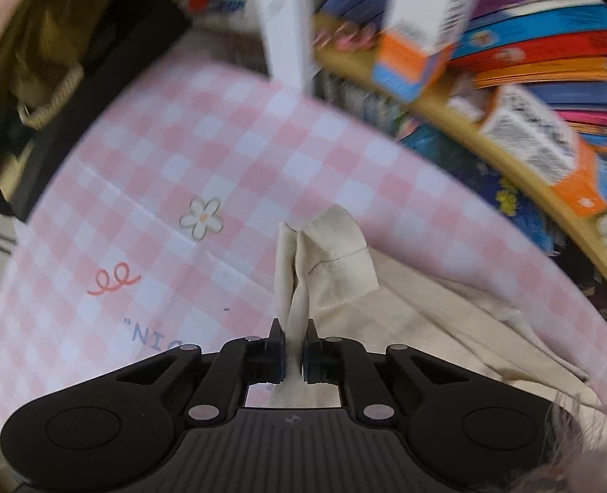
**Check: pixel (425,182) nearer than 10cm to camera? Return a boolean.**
False

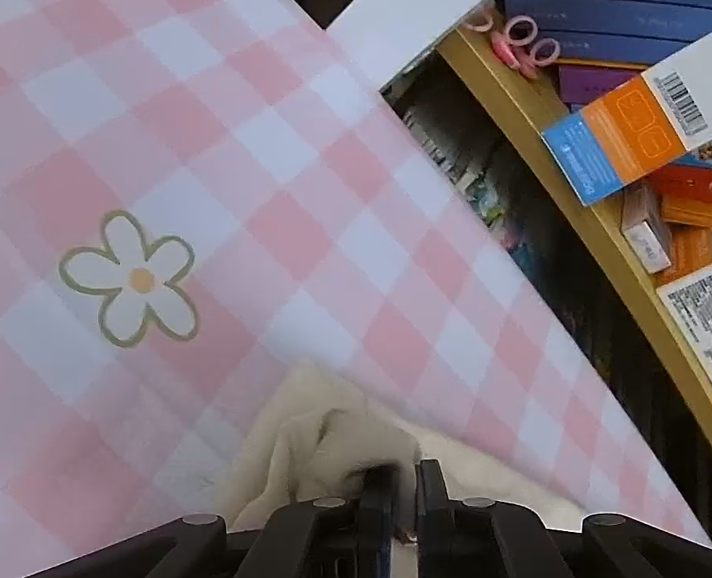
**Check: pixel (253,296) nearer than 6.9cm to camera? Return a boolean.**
False

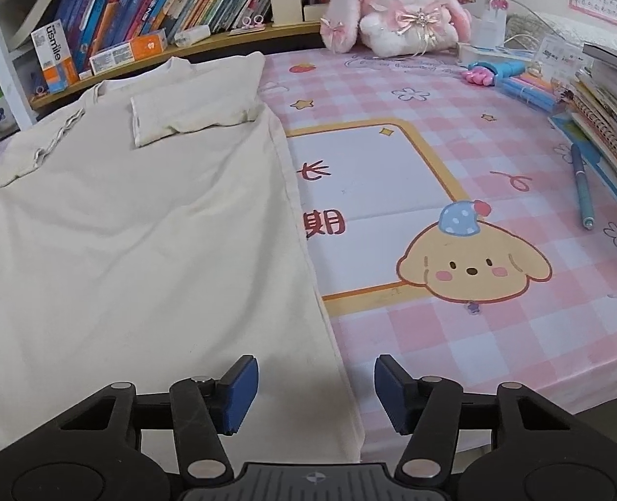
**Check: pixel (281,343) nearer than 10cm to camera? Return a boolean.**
False

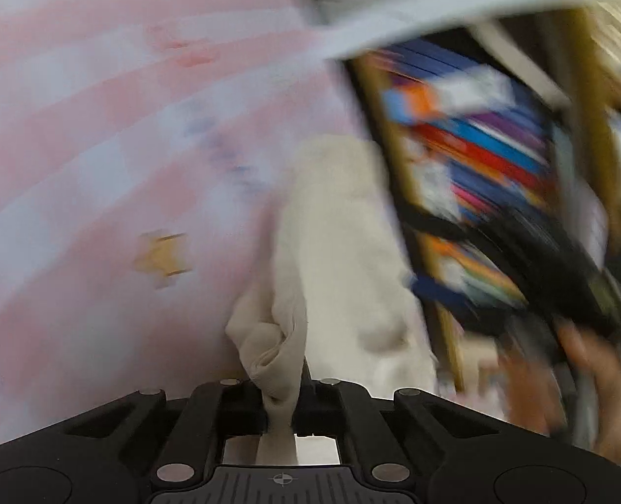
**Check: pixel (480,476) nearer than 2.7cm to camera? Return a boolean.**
False

